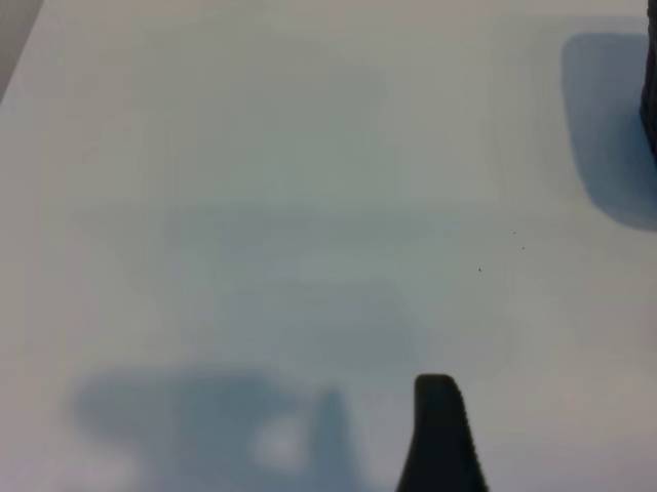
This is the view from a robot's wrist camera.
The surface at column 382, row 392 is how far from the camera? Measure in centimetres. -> 29.0
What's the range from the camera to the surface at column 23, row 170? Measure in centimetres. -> 36.1
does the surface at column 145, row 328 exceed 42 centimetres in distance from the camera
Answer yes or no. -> no
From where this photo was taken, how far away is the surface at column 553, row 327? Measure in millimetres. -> 311
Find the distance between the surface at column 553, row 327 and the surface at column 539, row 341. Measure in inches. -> 0.5
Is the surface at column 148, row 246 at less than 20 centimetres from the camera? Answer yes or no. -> no
